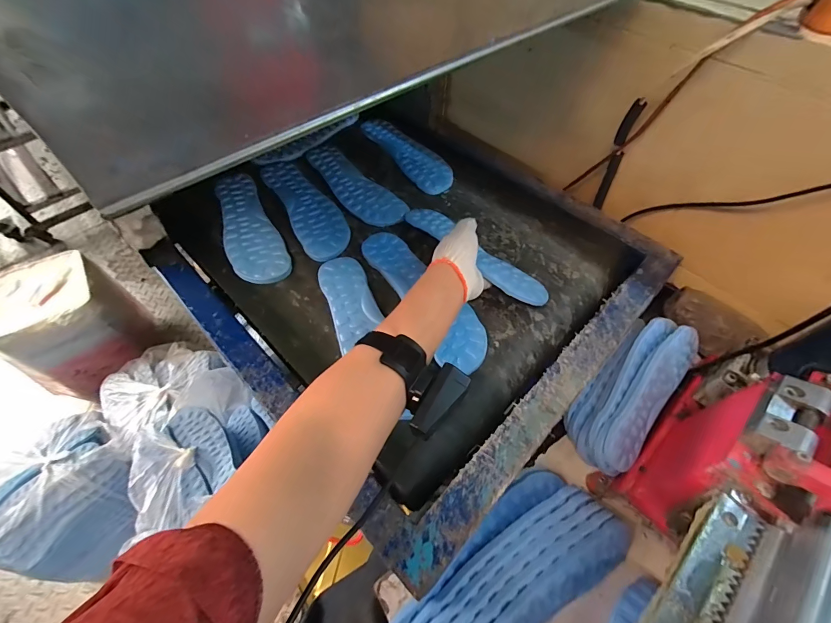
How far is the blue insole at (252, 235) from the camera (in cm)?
59.7
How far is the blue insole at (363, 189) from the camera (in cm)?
65.9
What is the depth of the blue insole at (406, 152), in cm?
72.1
